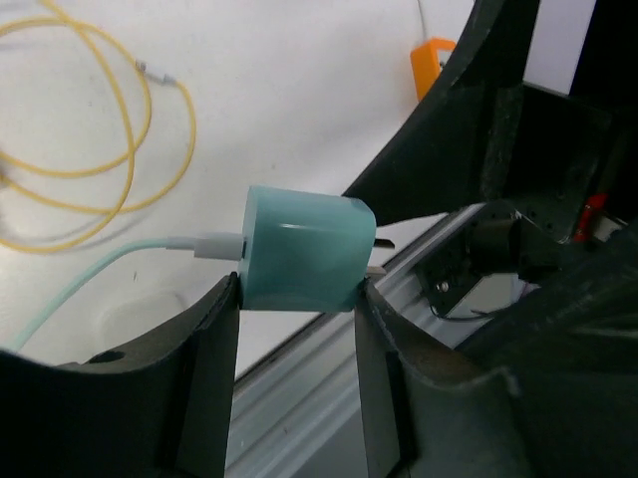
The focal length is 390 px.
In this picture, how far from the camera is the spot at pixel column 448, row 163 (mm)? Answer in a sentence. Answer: In this image, the depth of the spot at pixel column 448, row 163 is roughly 157mm.
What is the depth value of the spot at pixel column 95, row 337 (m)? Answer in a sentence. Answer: The spot at pixel column 95, row 337 is at a depth of 0.265m.
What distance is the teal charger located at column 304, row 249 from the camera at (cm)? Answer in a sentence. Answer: Along the camera's viewing axis, the teal charger located at column 304, row 249 is 13.0cm out.
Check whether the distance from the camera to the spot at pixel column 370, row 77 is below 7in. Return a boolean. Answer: False
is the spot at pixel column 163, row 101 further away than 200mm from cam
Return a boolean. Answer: True
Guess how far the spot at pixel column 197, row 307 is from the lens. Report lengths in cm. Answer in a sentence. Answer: The range from the camera to the spot at pixel column 197, row 307 is 11.1cm.
